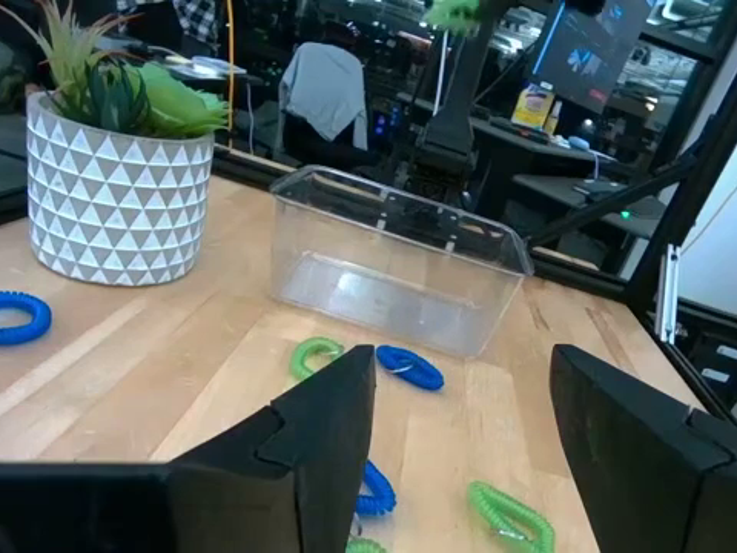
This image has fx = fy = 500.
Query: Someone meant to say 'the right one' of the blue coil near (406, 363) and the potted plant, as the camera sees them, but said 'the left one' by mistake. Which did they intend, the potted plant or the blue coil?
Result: The blue coil
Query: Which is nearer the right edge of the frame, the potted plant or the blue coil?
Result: The blue coil
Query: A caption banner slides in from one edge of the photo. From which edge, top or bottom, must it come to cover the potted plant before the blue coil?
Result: Top
